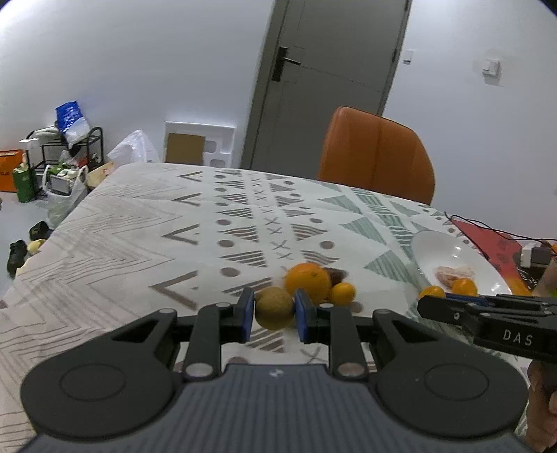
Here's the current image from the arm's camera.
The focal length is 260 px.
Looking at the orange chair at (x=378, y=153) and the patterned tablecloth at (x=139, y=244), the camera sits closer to the patterned tablecloth.
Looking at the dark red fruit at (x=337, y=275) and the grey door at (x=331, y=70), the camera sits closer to the dark red fruit.
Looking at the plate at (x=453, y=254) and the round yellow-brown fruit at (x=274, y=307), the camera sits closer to the round yellow-brown fruit.
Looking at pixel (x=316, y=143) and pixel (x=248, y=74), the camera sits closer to pixel (x=248, y=74).
